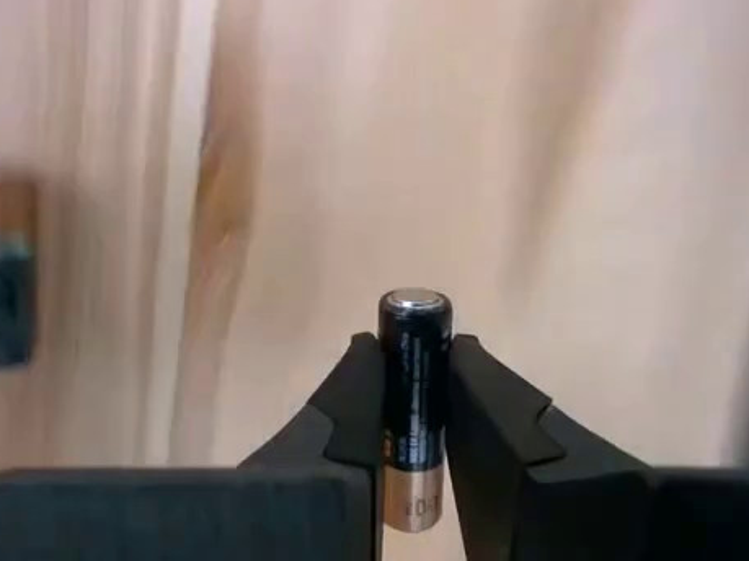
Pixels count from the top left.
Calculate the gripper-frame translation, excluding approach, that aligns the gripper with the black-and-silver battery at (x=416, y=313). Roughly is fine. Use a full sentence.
Pointing the fingers straight at the black-and-silver battery at (x=416, y=313) calls for a shift of 2 mm left and 16 mm up.
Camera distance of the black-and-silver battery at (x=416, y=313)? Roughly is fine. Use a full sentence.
Relative to the camera, the black-and-silver battery at (x=416, y=313) sits at a depth of 94 mm.
